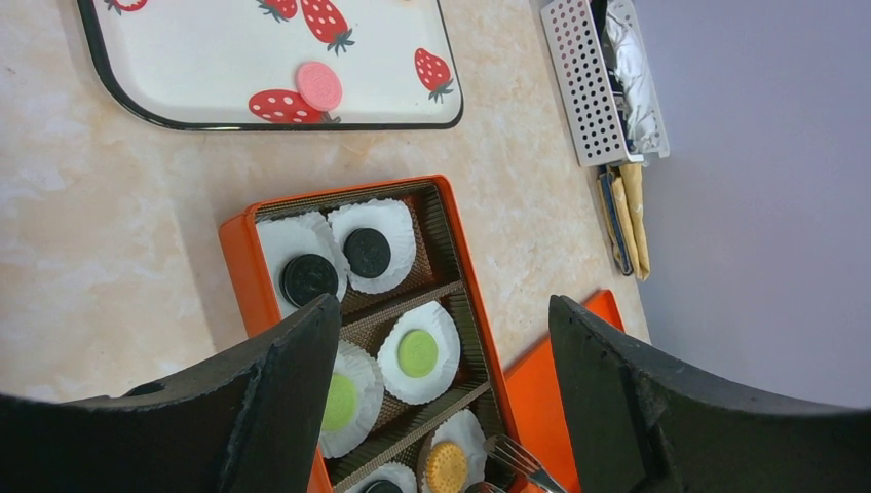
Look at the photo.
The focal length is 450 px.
The pink cookie @ (318,84) is roughly 0.05 meters across.
Comparing the orange cookie @ (446,461) and the strawberry-printed tray, the more distant object is the orange cookie.
From the lens, the pink cookie @ (318,84) is about 0.40 meters away.
